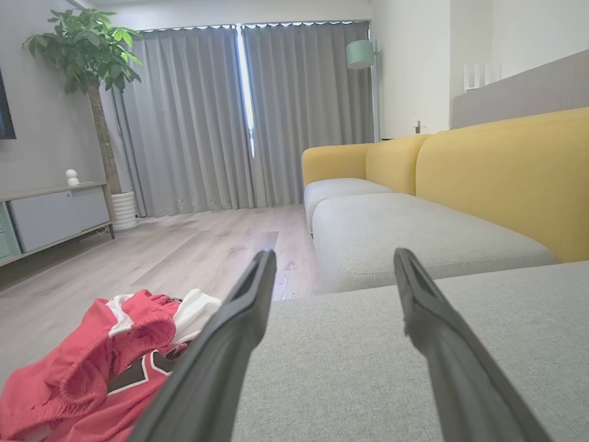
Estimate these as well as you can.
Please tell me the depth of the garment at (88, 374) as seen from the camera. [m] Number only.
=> 0.29
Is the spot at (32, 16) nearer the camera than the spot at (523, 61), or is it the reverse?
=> spot at (523, 61)
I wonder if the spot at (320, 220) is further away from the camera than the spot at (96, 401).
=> Yep.
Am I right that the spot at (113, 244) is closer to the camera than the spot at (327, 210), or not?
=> Nope.
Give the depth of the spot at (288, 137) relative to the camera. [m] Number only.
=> 3.73
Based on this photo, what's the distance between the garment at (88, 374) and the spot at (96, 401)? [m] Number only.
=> 0.03
